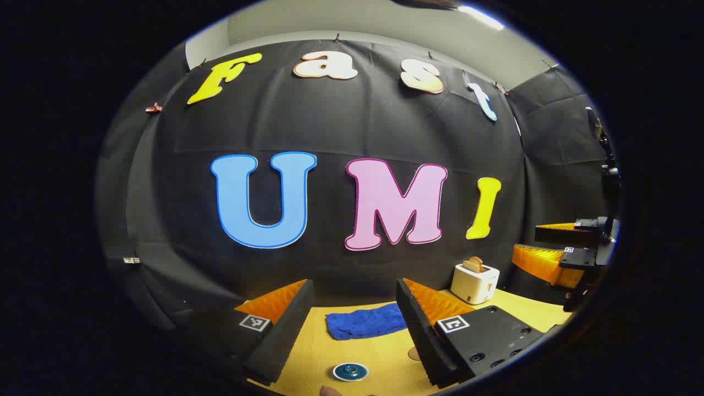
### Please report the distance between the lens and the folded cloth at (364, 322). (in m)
0.454 meters

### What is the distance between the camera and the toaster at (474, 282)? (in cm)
45.6 centimeters

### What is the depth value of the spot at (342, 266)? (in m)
0.518 meters

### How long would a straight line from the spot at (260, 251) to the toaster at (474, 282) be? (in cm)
74.7 centimeters

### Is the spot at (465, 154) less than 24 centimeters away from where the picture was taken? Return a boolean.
false

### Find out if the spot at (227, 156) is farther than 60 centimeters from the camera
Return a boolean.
false

